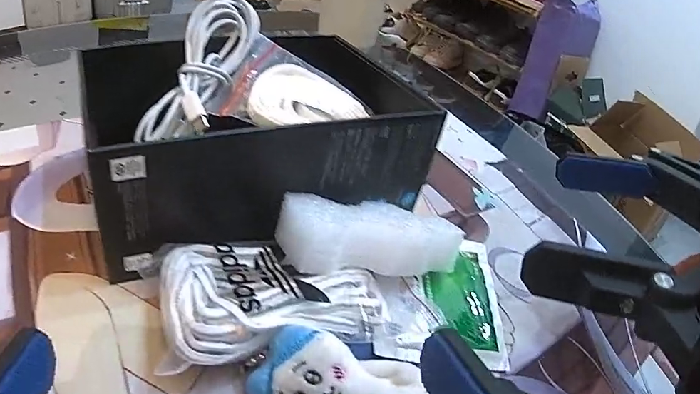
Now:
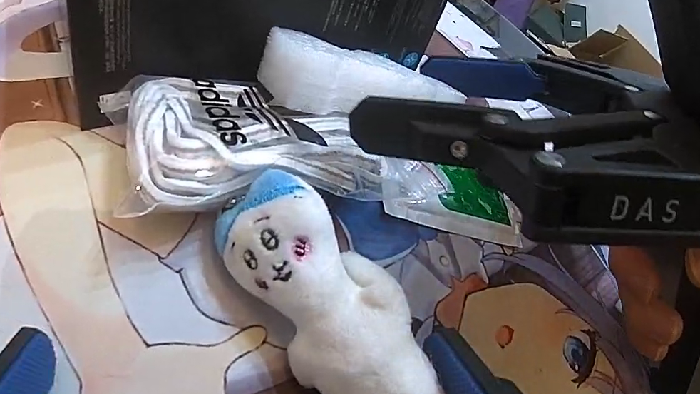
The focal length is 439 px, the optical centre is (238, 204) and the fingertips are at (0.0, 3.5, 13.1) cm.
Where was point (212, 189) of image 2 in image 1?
[235, 348]
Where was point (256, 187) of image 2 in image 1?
[279, 342]
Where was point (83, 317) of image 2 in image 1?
out of view
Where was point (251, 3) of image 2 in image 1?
[260, 170]
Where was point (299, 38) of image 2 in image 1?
[309, 203]
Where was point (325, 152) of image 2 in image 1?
[329, 306]
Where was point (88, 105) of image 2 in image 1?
[114, 263]
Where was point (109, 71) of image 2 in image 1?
[130, 239]
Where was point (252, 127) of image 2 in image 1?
[266, 292]
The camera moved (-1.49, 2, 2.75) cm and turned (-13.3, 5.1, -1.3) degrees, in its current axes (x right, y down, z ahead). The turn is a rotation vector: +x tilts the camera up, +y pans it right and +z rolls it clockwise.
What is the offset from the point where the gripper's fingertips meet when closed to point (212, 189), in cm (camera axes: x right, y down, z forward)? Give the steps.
Same point in image 1: (235, 348)
Lens distortion: too large to triangulate
Depth ≈ 13.0 cm
Right of the camera = (x - centre x) · depth / focal length = (212 - 238) · 13.0 / 439 = -0.8 cm
Down from the camera = (y - centre y) · depth / focal length = (189 - 204) · 13.0 / 439 = -0.4 cm
Offset = (right, down, depth) - fingertips = (-0.8, -0.4, 13.0) - (0.0, 3.5, 13.1) = (-0.8, -3.9, -0.1) cm
Between the fingers? no
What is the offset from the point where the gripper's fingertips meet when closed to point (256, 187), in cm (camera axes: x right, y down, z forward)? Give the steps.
Same point in image 1: (279, 342)
Lens distortion: too large to triangulate
Depth ≈ 12.8 cm
Right of the camera = (x - centre x) · depth / focal length = (256 - 238) · 12.8 / 439 = 0.5 cm
Down from the camera = (y - centre y) · depth / focal length = (187 - 204) · 12.8 / 439 = -0.5 cm
Offset = (right, down, depth) - fingertips = (0.5, -0.5, 12.8) - (0.0, 3.5, 13.1) = (0.5, -4.0, -0.3) cm
Between the fingers? no
